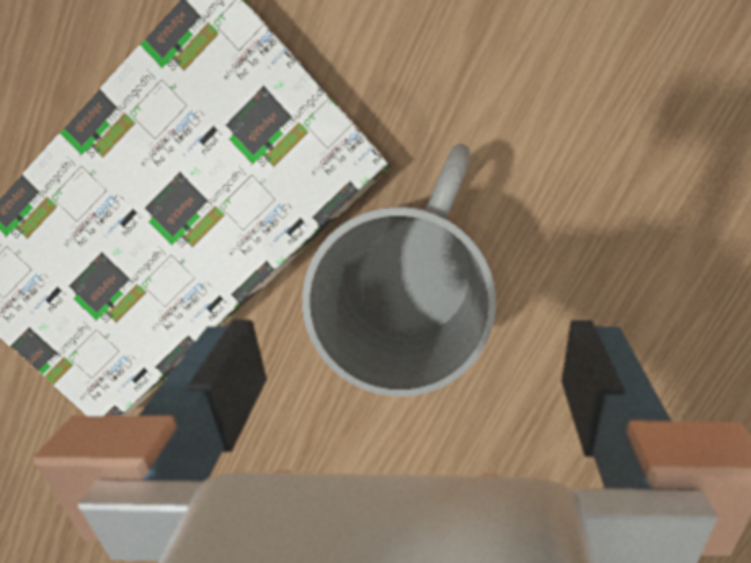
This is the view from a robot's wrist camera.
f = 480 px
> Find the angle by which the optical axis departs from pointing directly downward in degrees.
Approximately 12 deg.
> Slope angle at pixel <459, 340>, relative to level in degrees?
Approximately 89 deg.
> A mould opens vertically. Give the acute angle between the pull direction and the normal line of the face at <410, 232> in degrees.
Approximately 0 deg.
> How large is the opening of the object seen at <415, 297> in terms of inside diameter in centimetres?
Approximately 7.8 cm.
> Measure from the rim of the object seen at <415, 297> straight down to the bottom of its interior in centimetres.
Approximately 8.1 cm.
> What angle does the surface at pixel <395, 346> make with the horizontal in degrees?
Approximately 88 deg.
